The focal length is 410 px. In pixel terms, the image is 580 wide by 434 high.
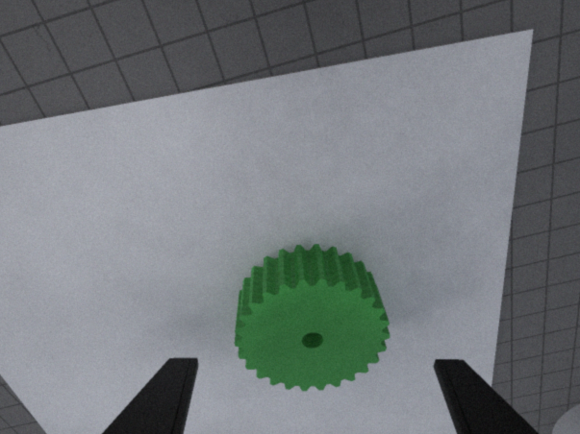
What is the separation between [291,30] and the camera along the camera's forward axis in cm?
11.2

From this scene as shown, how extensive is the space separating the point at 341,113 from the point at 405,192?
36 mm

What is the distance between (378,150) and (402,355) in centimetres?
9.7

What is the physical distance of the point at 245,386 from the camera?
0.184m

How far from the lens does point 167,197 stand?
13.5cm

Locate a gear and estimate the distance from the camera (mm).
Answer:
(304,308), 135 mm

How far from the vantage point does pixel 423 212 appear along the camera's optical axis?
5.57 inches

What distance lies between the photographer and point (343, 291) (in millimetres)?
132

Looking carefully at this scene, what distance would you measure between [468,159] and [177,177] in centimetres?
9.4

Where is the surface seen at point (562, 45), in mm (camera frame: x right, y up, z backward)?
(78, 49, -117)

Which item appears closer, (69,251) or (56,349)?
(69,251)

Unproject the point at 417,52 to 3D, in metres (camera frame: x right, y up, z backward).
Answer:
(0.036, 0.047, -0.115)

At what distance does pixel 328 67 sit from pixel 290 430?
171 millimetres

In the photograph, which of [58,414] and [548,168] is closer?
[548,168]

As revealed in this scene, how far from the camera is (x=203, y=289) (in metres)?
0.155

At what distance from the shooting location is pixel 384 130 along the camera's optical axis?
0.413 feet

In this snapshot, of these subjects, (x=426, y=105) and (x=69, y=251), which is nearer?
(x=426, y=105)

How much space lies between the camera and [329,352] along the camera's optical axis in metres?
0.146
